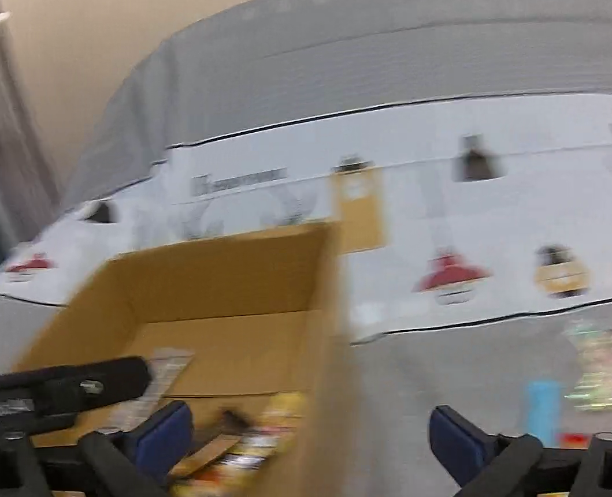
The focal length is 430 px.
Guess how far the open cardboard box at 223,267 is from the lens. Answer NOT_FOUND if you can't see it.
Answer: Around 0.472m.
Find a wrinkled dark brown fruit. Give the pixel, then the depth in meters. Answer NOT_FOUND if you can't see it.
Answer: NOT_FOUND
Which object lies further away from the lens, the blue stick or the surface at 50,124? Answer NOT_FOUND if you can't see it.
Answer: The surface at 50,124.
